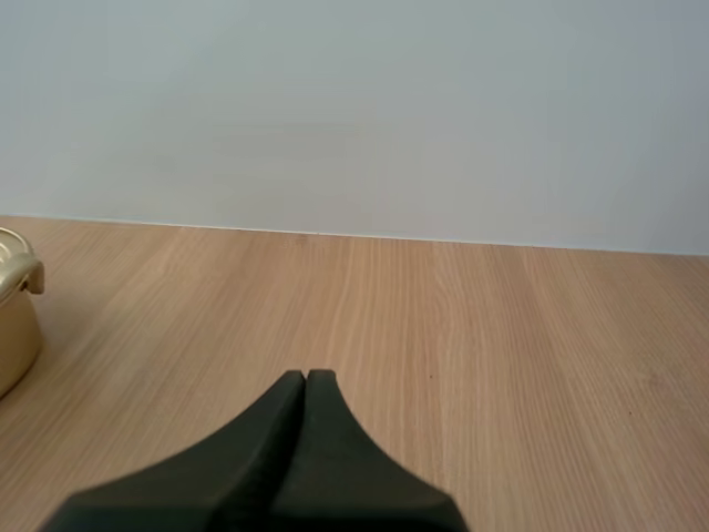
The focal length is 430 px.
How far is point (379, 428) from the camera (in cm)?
25.5
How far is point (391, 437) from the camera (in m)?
0.250
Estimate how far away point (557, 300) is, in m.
0.355
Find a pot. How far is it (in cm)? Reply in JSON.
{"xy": [12, 317], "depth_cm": 25.2}
